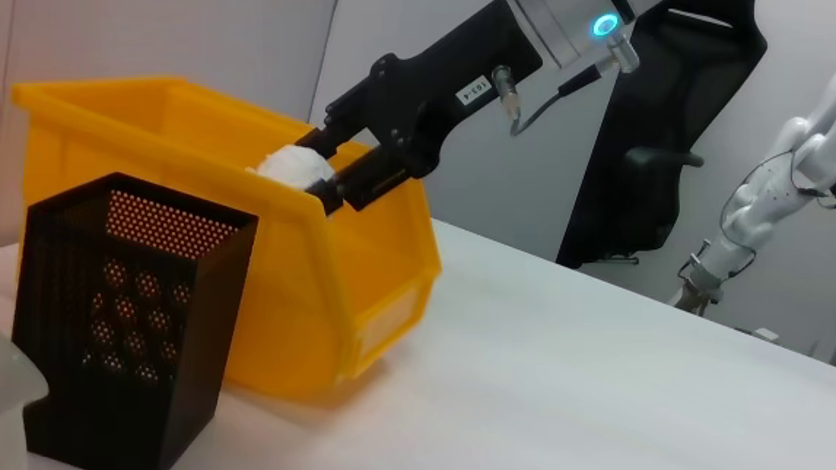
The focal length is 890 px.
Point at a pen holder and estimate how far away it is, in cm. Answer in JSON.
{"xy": [134, 267], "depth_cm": 35.1}
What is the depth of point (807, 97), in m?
2.43
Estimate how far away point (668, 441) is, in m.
0.56
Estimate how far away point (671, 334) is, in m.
0.76
